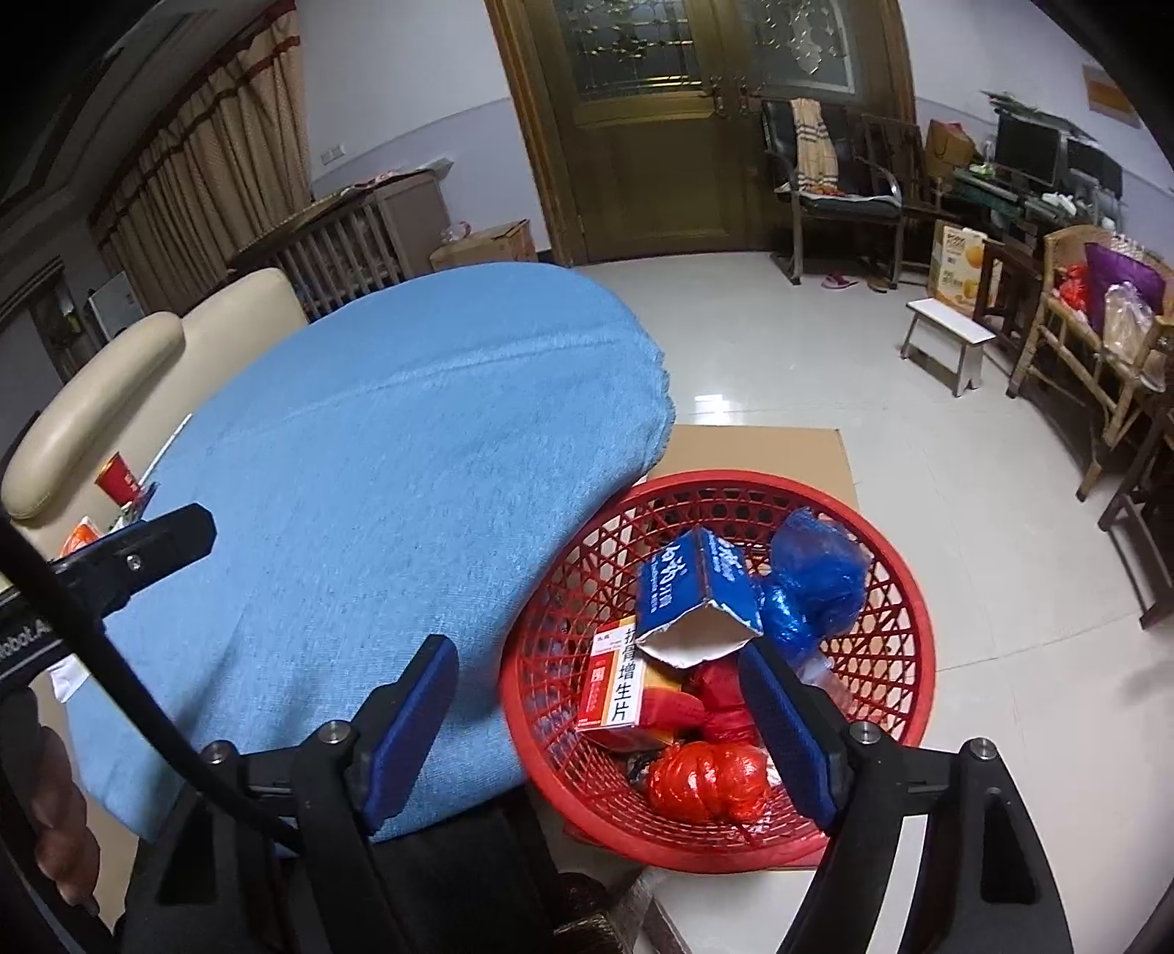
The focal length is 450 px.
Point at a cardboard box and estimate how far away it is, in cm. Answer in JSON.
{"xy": [695, 594], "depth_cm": 24.2}
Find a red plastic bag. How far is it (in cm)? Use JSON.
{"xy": [698, 783], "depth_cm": 20.6}
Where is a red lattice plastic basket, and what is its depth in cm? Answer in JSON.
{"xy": [882, 660], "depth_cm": 22.4}
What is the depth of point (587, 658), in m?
0.303
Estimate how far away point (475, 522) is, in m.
0.236
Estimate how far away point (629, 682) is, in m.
0.258
